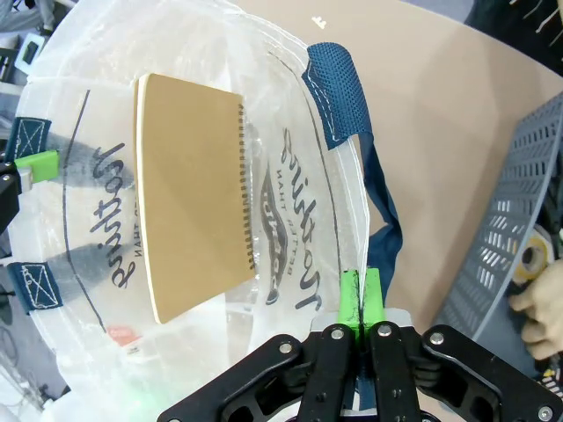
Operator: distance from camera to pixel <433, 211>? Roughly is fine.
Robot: ~0.36 meters
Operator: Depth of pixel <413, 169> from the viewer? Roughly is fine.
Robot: ~0.36 meters
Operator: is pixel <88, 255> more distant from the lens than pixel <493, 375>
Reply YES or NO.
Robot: YES
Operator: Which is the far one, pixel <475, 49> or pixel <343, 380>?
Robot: Pixel <475, 49>
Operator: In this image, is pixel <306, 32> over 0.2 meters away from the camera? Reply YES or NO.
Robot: YES
